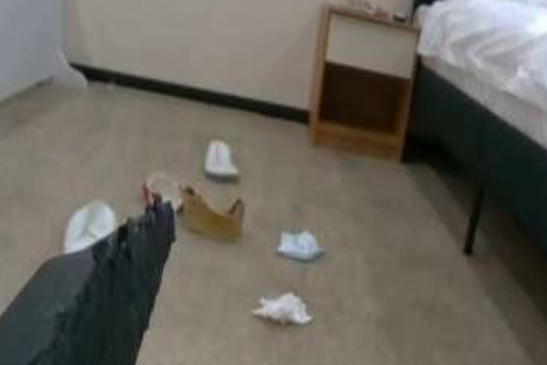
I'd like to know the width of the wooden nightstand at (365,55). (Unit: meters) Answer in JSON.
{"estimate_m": 0.42}
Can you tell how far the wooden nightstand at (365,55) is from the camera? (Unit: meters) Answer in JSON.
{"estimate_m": 2.09}
